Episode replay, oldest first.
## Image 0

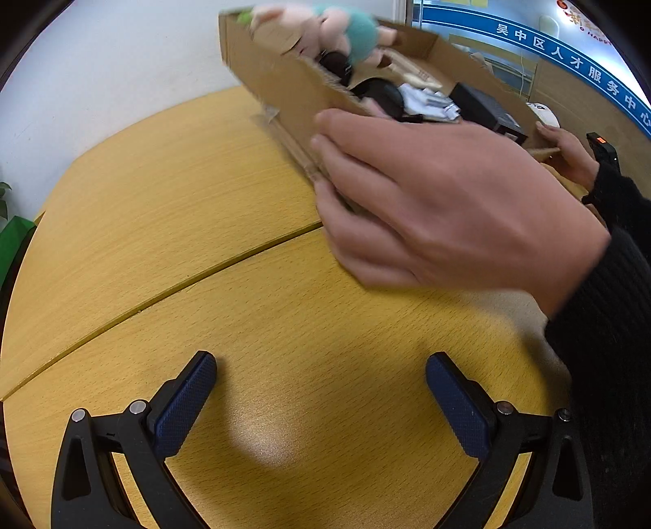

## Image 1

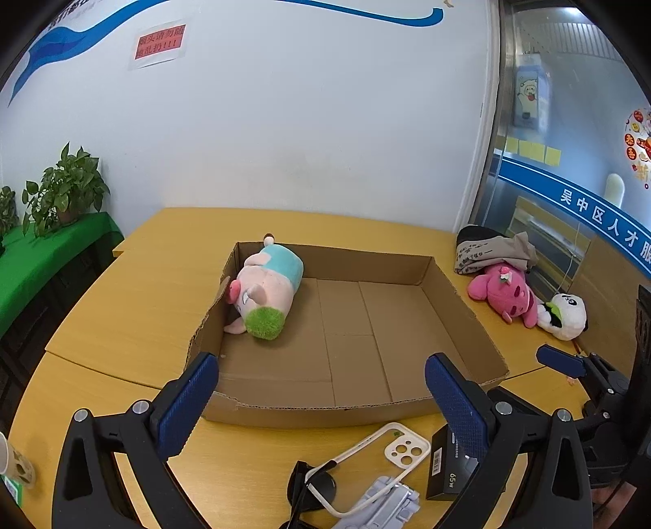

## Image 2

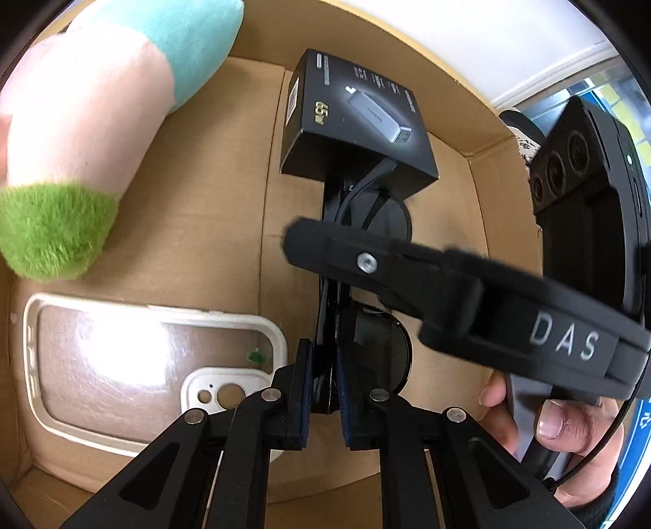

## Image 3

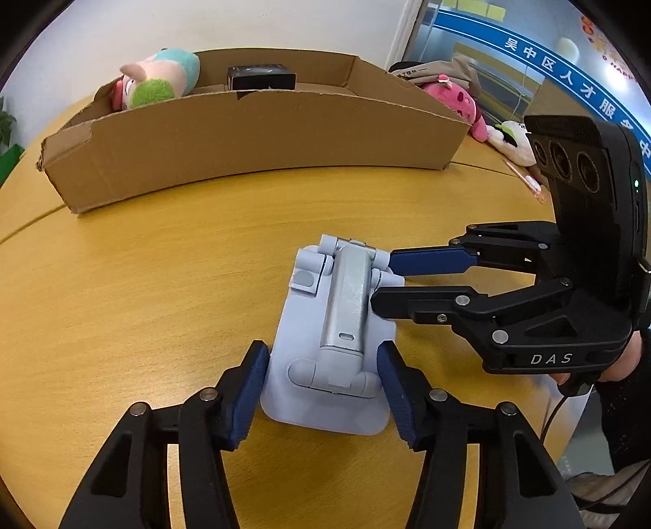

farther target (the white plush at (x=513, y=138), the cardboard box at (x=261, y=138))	white plush
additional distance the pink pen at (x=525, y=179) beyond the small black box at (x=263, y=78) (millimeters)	133
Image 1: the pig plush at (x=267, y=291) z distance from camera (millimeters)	352
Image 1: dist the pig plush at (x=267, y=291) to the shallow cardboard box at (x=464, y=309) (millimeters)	360
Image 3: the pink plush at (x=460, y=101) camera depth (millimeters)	400
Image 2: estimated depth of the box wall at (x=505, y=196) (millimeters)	225
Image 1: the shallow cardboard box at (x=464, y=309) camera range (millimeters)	422
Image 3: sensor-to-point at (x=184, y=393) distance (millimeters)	107
